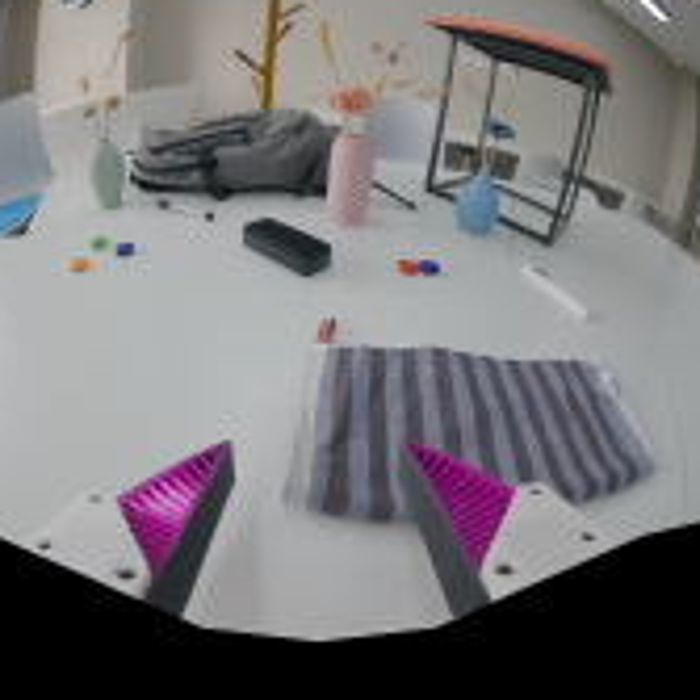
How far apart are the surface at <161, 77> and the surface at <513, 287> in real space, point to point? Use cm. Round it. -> Straight line: 288 centimetres.
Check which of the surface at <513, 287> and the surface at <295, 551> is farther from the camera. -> The surface at <513, 287>, by depth.
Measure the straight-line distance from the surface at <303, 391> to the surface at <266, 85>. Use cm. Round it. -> About 116 centimetres.
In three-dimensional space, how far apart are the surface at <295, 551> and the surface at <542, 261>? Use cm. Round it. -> Best guess: 65 centimetres.
